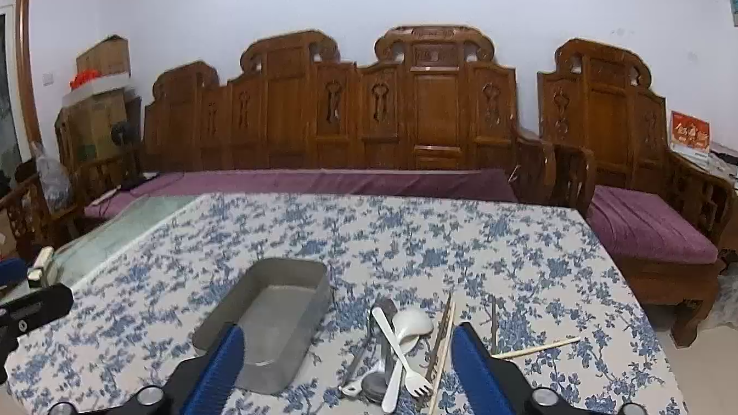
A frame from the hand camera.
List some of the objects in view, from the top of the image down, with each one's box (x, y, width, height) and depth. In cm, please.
- carved wooden sofa: [143, 26, 412, 177], 131.4 cm
- cardboard box: [76, 36, 55, 40], 156.2 cm
- cardboard box: [55, 89, 72, 82], 151.3 cm
- wooden armchair: [509, 127, 48, 78], 90.1 cm
- wooden armchair: [71, 145, 70, 62], 149.1 cm
- purple seat cushion: [85, 169, 431, 49], 117.4 cm
- gray plastic tray: [192, 258, 139, 137], 49.3 cm
- white plastic fork: [371, 307, 62, 90], 34.5 cm

